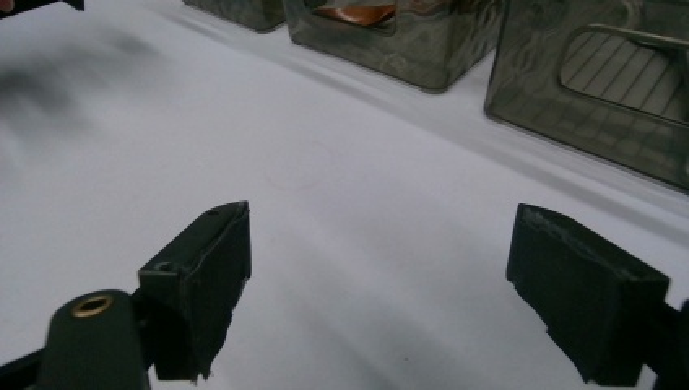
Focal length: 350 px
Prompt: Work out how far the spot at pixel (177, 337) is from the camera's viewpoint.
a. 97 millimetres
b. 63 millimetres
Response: b

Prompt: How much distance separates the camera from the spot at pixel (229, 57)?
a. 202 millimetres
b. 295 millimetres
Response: b

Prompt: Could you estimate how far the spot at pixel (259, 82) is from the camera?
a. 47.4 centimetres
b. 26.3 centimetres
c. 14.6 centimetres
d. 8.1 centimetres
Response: b

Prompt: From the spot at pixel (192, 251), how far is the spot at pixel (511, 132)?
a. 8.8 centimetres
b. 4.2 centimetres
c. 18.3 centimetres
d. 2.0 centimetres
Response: c

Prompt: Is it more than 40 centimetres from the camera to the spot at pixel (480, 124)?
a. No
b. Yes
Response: a

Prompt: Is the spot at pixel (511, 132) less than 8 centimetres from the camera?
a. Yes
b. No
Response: b

